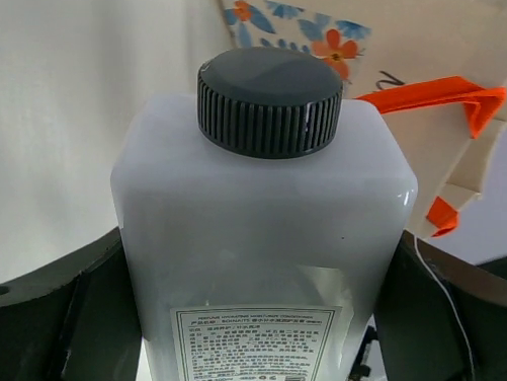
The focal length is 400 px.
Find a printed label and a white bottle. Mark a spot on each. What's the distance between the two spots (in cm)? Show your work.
Printed label: at (245, 356), depth ≈ 11.9 cm
White bottle: at (261, 231), depth ≈ 9.2 cm
Offset across the image ≈ 4.2 cm
Depth offset = 11.9 - 9.2 = 2.7 cm
Total distance = sqrt(offset across the image^2 + depth offset^2) = sqrt(4.2^2 + 2.7^2) = 5.0 cm
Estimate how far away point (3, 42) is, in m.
0.196
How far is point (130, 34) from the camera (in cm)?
26.5
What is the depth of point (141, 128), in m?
0.100
